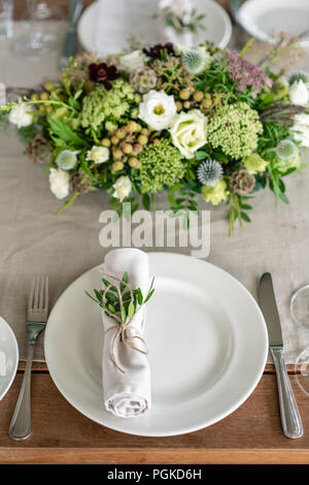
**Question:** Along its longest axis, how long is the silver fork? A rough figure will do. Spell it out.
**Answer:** twenty-one centimetres

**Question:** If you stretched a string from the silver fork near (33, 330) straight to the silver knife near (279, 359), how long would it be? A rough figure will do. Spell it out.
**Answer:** thirty centimetres

